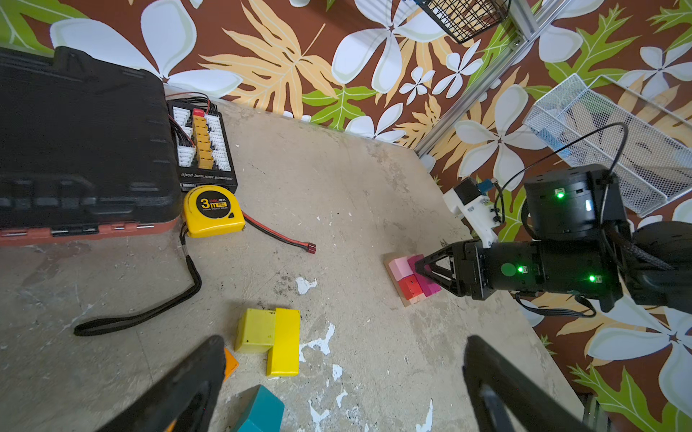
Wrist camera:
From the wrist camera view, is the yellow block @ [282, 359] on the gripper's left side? Yes.
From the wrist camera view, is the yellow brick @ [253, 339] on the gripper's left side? Yes.
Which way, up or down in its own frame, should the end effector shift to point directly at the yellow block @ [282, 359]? Down.
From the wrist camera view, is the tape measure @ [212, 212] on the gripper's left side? Yes.
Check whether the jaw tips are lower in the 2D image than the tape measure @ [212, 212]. Yes.
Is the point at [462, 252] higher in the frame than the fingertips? Yes.
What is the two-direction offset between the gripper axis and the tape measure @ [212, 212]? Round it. Left 14 cm / down 3 cm.
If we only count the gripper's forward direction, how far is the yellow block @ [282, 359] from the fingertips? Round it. About 9 cm.
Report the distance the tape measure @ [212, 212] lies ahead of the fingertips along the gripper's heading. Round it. About 18 cm.
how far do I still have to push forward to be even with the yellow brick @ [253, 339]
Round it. About 9 cm.
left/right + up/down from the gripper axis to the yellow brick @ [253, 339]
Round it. Left 8 cm / down 11 cm.
